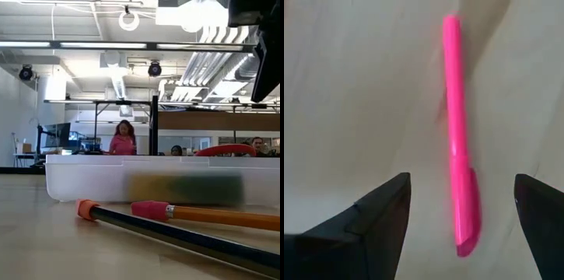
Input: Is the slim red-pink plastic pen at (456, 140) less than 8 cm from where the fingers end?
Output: yes
